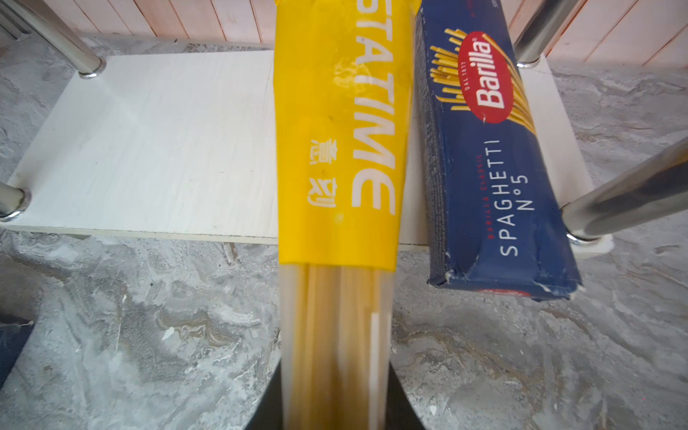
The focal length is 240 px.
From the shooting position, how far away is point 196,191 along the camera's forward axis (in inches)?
8.05

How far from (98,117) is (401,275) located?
1.116 ft

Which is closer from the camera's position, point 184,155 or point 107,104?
point 184,155

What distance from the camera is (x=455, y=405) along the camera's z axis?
0.189 metres

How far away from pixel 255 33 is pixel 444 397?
1.644 feet

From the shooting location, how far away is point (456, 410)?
0.188 metres

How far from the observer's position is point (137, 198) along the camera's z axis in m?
0.207

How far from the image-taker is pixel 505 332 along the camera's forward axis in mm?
204

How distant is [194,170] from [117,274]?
14.4cm

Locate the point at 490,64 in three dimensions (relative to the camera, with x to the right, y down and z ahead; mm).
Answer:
(117, -98, 172)

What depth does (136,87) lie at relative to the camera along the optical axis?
0.848ft

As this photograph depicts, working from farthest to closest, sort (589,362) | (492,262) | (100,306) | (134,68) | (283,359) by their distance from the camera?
(134,68), (100,306), (589,362), (492,262), (283,359)

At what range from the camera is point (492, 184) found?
14.1 cm

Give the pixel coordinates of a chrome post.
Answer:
(614, 197)

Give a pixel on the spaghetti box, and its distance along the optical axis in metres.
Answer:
(491, 167), 0.145 metres

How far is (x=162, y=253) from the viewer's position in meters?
0.256

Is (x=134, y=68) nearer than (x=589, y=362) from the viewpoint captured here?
No

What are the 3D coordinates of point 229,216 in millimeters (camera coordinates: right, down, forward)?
(-78, 5, 193)

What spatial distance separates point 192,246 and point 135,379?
0.383ft
